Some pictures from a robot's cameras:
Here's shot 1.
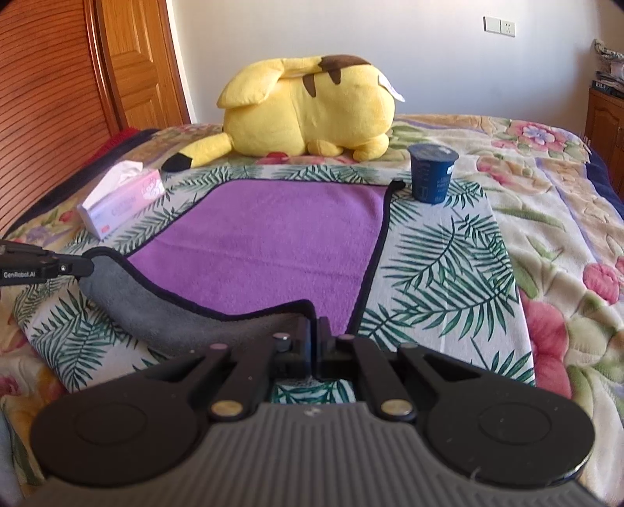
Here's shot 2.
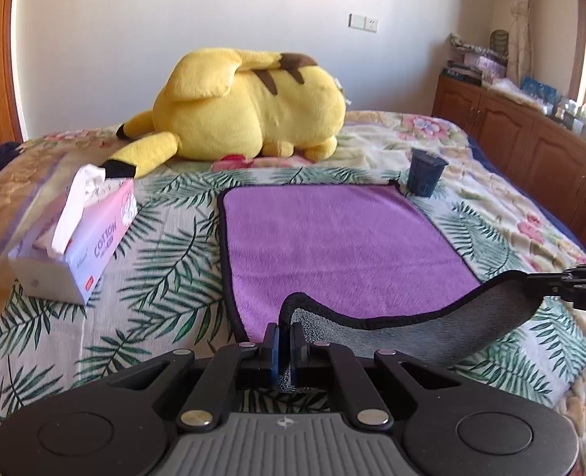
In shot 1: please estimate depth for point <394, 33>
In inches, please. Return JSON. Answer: {"value_in": 42.4}
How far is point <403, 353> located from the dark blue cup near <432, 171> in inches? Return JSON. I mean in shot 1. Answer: {"value_in": 12.0}
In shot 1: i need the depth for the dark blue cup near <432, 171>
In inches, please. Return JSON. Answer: {"value_in": 12.9}
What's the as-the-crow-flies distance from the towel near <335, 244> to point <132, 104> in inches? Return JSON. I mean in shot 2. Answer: {"value_in": 57.7}
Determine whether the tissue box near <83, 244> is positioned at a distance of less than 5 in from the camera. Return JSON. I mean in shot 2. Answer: {"value": false}
